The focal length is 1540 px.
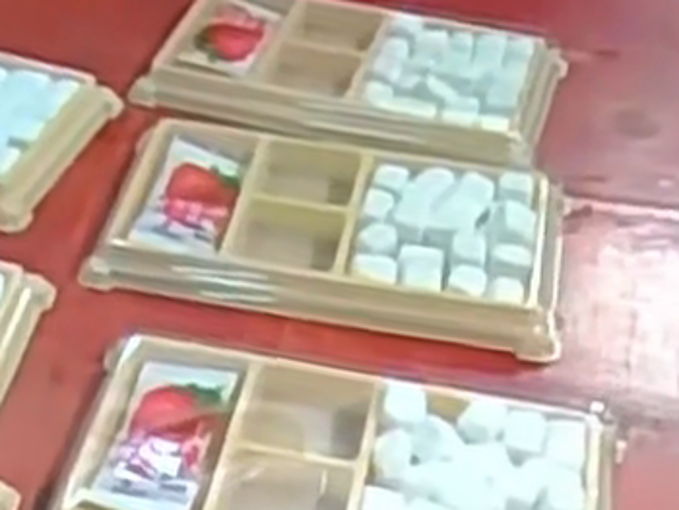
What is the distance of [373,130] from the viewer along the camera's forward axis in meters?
0.503

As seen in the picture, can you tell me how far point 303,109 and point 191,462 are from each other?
165mm

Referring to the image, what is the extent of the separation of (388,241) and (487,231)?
3.0 cm

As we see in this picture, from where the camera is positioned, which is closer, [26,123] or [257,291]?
[257,291]

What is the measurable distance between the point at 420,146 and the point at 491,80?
0.045 metres

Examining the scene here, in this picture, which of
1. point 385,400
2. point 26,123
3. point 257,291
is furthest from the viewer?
point 26,123

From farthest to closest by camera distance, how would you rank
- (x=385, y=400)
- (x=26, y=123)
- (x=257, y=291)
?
(x=26, y=123)
(x=257, y=291)
(x=385, y=400)

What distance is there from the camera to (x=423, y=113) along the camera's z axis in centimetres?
51.0

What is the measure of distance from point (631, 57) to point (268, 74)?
136mm

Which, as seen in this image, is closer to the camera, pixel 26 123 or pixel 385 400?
pixel 385 400

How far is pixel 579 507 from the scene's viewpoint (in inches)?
14.91

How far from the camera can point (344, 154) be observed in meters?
0.496

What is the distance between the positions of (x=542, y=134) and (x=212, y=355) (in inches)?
6.25

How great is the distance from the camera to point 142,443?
0.389m

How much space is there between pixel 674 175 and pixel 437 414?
16.2cm

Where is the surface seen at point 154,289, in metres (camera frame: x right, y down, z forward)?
(-0.054, 0.010, 0.447)

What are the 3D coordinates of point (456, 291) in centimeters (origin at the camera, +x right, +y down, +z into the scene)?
(3.3, 1.1, 44.2)

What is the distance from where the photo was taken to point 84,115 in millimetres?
501

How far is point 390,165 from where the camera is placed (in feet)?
1.606

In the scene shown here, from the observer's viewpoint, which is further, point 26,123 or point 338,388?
point 26,123

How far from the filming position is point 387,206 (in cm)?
46.8

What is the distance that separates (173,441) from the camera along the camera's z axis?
0.389 m

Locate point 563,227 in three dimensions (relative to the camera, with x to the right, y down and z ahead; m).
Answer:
(0.070, -0.008, 0.491)
